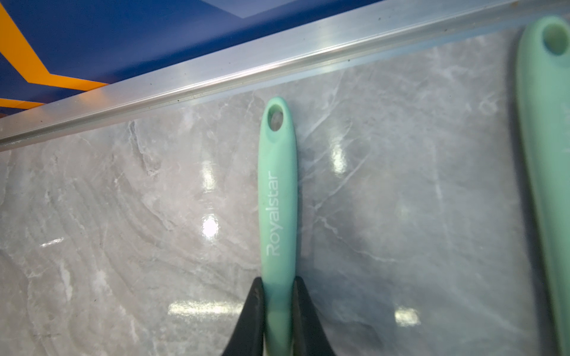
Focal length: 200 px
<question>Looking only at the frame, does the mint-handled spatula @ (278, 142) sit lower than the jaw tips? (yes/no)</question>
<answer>No</answer>
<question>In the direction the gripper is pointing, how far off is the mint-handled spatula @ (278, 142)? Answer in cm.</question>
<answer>3</answer>
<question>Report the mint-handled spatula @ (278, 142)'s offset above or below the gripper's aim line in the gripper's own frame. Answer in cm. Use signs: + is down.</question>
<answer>-6</answer>
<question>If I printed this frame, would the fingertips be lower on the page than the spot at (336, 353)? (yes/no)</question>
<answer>No</answer>
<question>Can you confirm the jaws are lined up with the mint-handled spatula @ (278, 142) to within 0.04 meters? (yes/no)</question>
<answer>No</answer>
